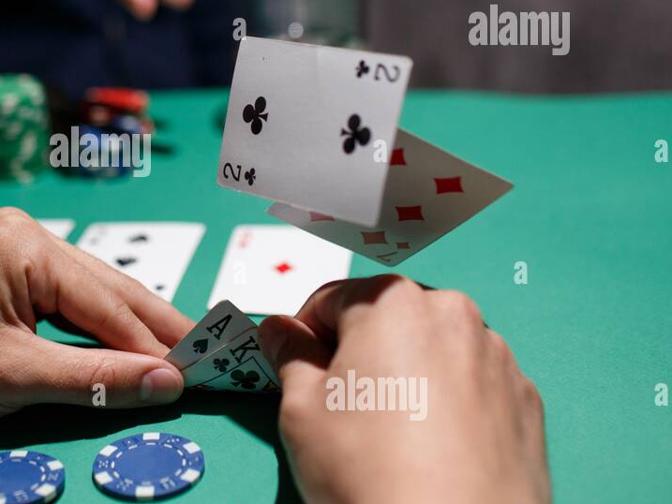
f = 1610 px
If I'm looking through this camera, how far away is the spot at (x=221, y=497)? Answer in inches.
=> 22.5
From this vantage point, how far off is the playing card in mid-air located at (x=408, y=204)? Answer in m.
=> 0.588
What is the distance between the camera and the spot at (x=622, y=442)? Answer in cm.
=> 58.7
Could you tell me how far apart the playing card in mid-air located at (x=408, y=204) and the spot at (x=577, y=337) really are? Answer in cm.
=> 12.1
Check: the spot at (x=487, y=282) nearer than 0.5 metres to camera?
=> no
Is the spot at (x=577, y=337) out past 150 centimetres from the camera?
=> no
